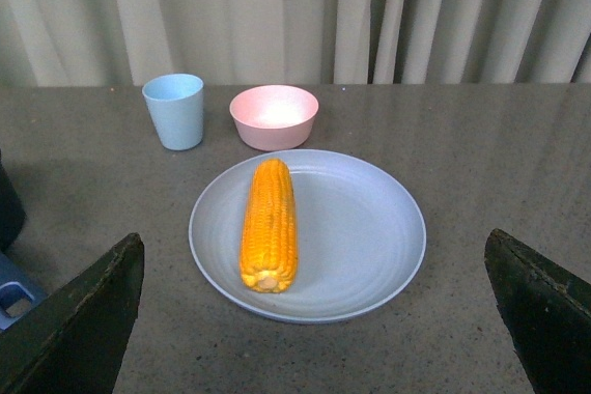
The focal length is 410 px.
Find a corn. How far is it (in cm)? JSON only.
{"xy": [269, 248], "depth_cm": 34.2}
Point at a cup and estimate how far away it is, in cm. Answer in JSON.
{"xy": [186, 123], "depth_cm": 52.0}
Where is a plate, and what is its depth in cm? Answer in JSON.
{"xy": [360, 222], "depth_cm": 42.2}
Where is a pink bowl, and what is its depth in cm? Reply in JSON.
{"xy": [273, 114], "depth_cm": 59.9}
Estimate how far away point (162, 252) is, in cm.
40.0
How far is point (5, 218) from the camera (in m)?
0.40
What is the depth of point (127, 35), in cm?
66.3
